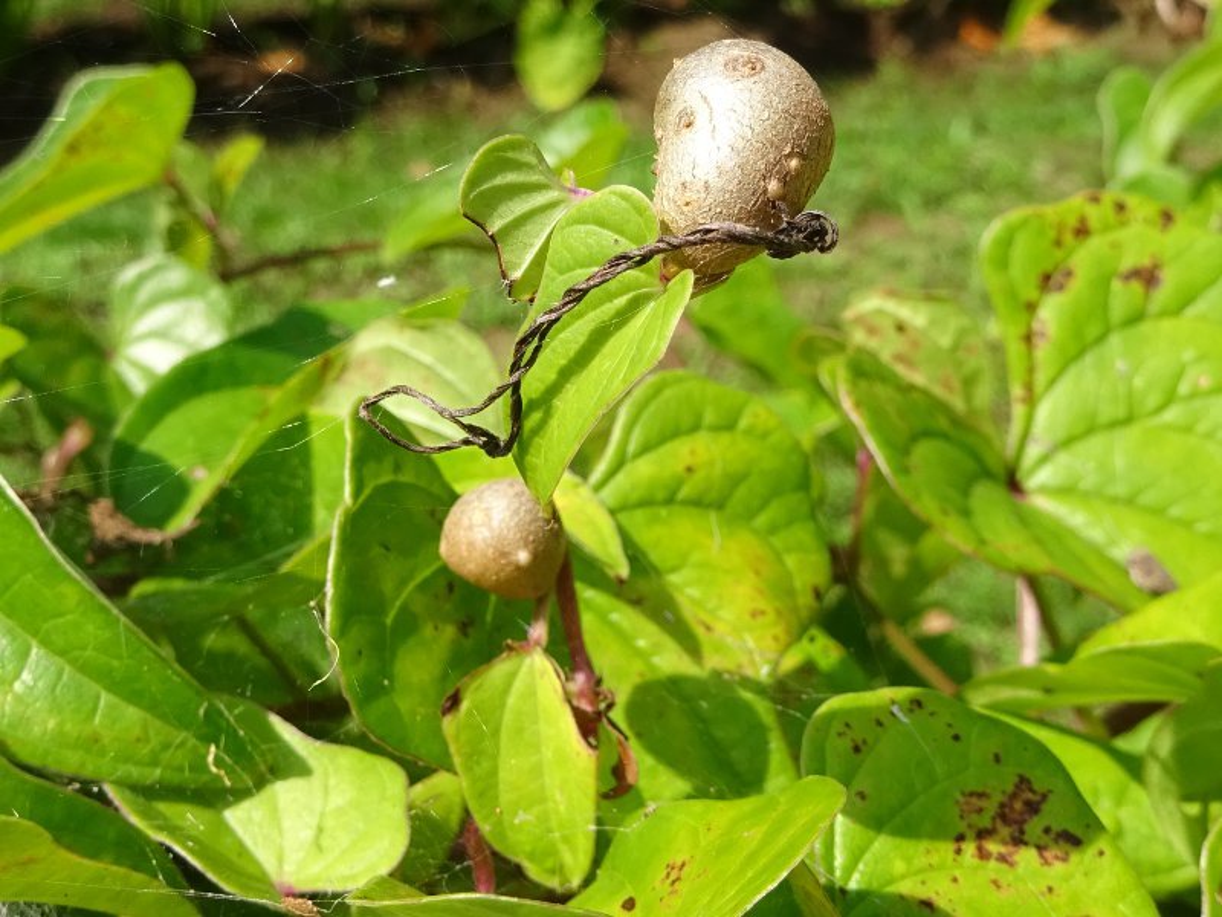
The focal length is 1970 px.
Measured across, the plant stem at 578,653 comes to 3 mm.
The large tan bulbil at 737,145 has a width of 24 mm.
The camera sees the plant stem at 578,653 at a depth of 307 mm.
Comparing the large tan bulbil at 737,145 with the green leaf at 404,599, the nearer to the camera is the large tan bulbil.
